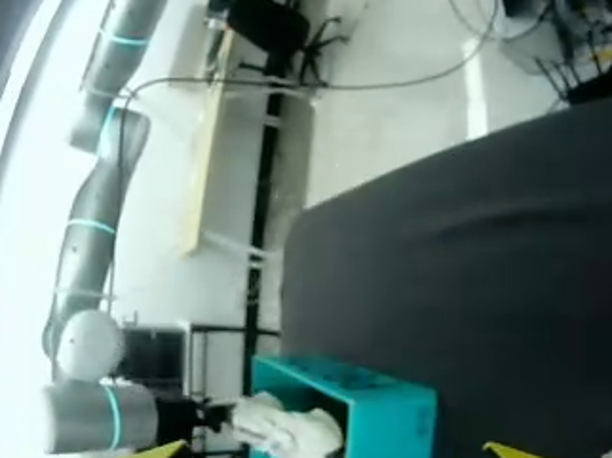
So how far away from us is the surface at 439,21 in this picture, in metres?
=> 1.865 metres
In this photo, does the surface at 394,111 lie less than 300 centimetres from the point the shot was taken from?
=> yep
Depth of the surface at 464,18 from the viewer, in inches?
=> 67.0 inches
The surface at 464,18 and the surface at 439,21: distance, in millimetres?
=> 186 millimetres
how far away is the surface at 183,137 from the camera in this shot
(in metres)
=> 3.301 metres
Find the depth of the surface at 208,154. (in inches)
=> 110.9 inches
